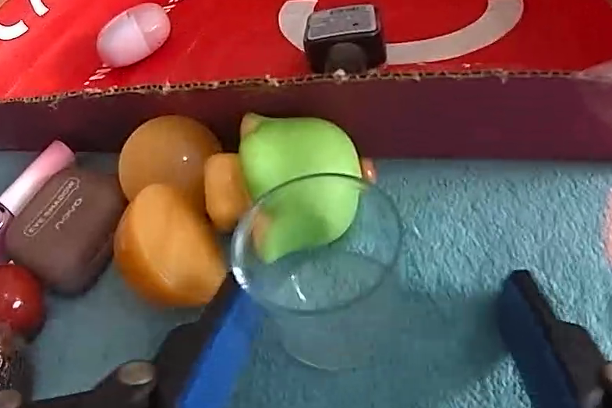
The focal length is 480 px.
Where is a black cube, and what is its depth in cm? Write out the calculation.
Pixel: (344, 35)
Edge pixels: (303, 46), (383, 36)
Size in pixels = sqrt((383 - 303)**2 + (46 - 36)**2) = 81 px
Actual size ~ 3.3 cm
Distance from the camera = focal length * actual size / size in pixels = 480 * 3.3 / 81 = 19.6 cm
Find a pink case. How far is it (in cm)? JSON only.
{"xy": [135, 33], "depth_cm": 22.9}
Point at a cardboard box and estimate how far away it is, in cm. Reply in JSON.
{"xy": [441, 117], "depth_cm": 14.2}
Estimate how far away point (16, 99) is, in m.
0.158
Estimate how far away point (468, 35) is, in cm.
22.3
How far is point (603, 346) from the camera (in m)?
0.106
